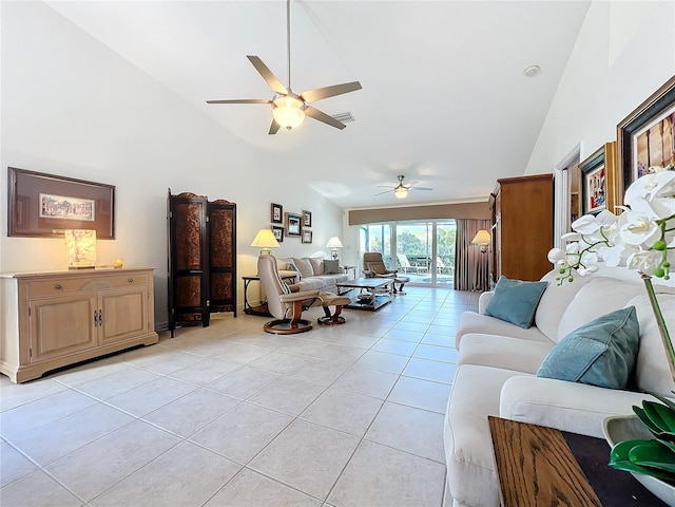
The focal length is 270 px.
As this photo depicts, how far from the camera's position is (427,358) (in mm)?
2617

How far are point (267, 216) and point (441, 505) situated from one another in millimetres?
5116

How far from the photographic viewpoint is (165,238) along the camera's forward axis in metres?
3.76

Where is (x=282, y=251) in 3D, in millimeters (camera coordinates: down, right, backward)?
(-35, -1239, -6055)

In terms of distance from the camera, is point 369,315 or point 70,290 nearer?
point 70,290

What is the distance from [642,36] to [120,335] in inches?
182

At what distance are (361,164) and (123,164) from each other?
381cm

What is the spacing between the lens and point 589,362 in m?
0.90

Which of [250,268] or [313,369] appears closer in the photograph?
[313,369]

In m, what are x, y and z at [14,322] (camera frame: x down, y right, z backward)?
(0.55, -2.59, -2.17)

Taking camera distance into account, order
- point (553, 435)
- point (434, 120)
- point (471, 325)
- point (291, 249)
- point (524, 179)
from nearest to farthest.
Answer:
1. point (553, 435)
2. point (471, 325)
3. point (524, 179)
4. point (434, 120)
5. point (291, 249)

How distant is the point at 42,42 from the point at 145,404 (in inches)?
136

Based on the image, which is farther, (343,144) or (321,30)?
(343,144)

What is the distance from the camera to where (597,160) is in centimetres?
203

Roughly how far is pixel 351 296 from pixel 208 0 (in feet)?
16.0

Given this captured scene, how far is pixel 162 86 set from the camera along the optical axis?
11.8 ft

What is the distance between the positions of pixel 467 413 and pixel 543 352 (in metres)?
0.93

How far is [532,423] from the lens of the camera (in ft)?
2.61

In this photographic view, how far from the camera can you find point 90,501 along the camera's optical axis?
45.5 inches

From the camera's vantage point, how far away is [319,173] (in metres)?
6.11

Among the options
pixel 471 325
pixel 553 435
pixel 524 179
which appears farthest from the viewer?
pixel 524 179

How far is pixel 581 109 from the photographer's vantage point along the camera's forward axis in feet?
7.79

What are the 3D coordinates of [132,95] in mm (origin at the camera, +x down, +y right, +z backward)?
(-1916, -2493, -3287)
